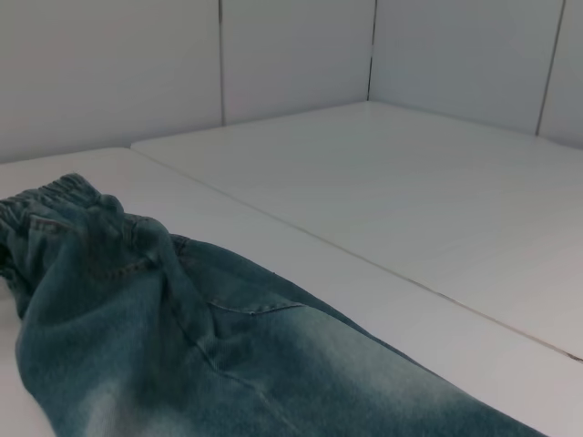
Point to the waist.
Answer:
(46, 200)

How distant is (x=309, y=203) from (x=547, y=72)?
56.6 centimetres

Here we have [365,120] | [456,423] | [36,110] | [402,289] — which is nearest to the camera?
[456,423]

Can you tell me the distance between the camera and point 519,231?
0.603 meters

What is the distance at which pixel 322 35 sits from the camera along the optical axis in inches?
42.58

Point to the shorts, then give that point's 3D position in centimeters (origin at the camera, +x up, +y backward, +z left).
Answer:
(182, 346), at (-8.4, -36.7, 7.6)

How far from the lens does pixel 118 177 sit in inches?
28.97

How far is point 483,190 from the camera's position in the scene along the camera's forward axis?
2.381ft

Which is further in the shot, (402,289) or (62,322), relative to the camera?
(402,289)

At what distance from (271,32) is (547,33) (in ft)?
1.559

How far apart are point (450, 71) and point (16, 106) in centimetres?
77.9

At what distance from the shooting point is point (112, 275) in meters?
0.405

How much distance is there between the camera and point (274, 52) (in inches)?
40.05

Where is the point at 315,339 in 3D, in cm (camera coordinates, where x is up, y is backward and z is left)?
(-7.6, -35.3, -1.2)

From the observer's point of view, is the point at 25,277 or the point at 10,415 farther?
the point at 25,277

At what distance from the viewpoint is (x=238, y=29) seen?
94.9cm

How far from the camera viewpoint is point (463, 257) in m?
0.541

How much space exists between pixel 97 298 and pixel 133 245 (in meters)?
0.051

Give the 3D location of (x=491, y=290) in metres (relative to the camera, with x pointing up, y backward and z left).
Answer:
(-0.061, -0.480, -0.168)
